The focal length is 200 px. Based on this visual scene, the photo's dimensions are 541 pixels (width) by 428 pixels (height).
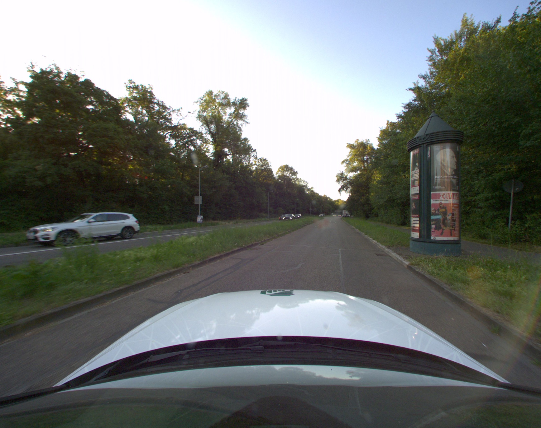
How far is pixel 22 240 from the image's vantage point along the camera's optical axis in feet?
34.1

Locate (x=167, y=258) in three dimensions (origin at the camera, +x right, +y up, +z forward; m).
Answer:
(-3.12, -1.31, 5.90)

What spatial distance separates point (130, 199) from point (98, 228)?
12.3 metres

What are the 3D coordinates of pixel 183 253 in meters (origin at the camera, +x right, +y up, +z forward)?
(-2.93, -1.29, 6.56)

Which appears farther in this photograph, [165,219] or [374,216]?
[374,216]

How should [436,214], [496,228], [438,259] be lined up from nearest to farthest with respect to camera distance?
[438,259] → [436,214] → [496,228]

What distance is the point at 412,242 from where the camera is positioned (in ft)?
25.9

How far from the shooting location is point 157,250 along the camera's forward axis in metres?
5.84

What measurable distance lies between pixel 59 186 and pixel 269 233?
23818 millimetres

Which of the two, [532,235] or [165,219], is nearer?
[532,235]

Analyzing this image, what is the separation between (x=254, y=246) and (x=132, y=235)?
8.33 metres

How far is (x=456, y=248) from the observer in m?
8.83

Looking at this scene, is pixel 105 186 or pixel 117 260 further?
pixel 105 186

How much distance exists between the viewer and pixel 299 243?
1077cm

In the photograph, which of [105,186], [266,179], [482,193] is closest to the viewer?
[482,193]

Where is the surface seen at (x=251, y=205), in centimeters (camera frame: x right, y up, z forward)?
(-537, 173, 4819)

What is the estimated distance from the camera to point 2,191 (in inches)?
674

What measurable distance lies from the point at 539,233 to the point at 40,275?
15.7 metres

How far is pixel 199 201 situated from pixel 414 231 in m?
22.8

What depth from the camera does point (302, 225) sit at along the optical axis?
978 inches

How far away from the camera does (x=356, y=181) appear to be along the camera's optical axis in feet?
167

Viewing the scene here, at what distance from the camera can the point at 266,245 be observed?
1058 centimetres

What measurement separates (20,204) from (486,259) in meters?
28.4
